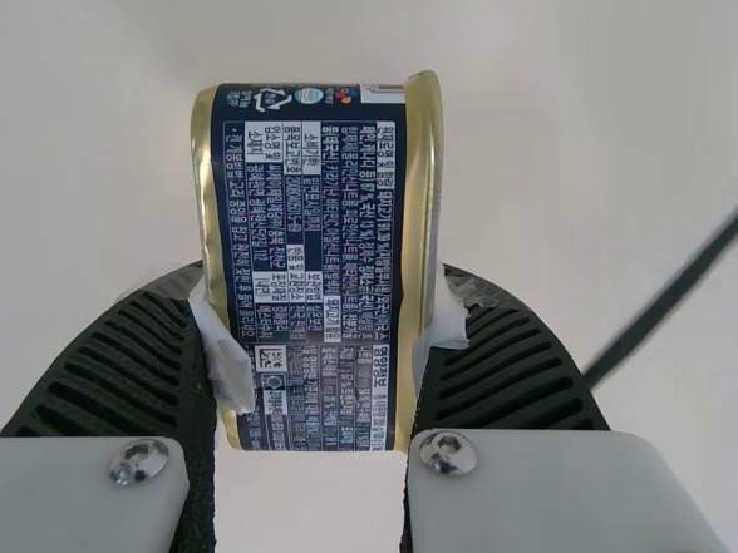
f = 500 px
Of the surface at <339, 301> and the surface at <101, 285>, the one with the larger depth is the surface at <101, 285>.
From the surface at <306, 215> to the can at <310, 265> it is 1 cm.
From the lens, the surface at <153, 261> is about 20 cm away.
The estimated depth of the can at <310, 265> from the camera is 10 cm.
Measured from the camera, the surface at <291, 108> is 9 cm away.
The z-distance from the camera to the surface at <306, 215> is 9 cm.
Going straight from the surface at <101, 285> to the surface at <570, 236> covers 23 cm.
